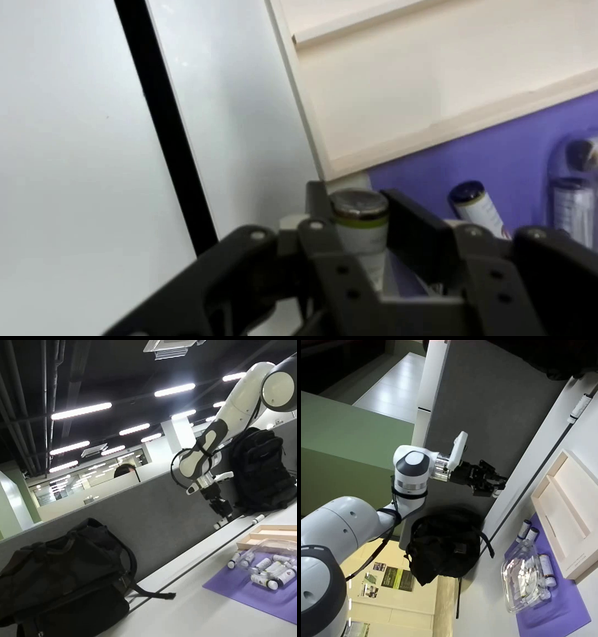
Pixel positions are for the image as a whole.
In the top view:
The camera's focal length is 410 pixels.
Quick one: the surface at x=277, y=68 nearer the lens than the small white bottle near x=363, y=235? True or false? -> false
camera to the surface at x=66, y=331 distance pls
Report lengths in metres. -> roughly 0.286 m
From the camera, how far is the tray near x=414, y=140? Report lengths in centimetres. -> roughly 28.1 cm
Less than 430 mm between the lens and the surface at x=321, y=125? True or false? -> true
